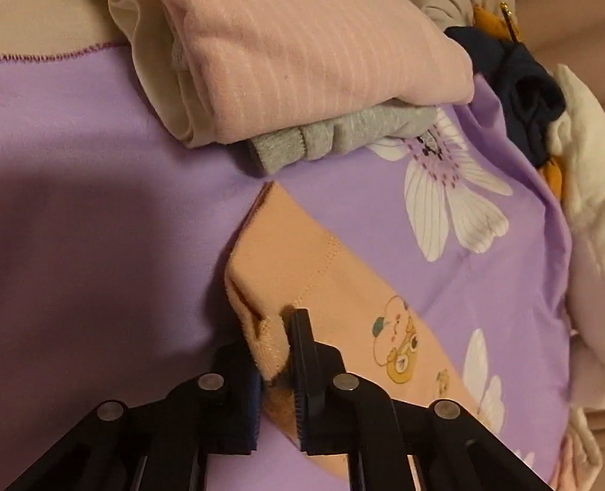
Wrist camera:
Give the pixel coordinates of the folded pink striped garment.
[269, 7]
